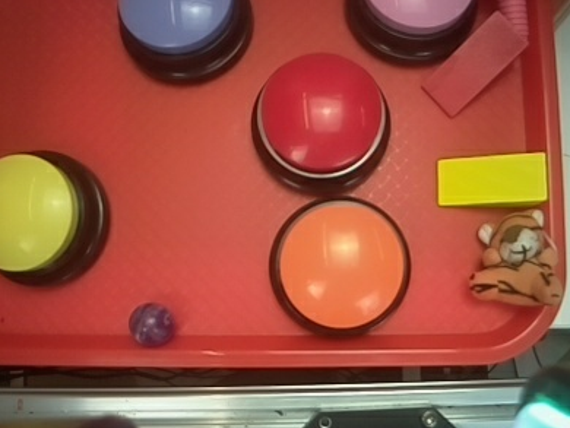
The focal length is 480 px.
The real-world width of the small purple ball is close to 26 millimetres.
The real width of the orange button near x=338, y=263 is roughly 83 millimetres.
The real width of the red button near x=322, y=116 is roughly 81 millimetres.
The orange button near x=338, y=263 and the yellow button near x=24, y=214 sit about 187 millimetres from each other.
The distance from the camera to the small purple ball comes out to 288 millimetres.
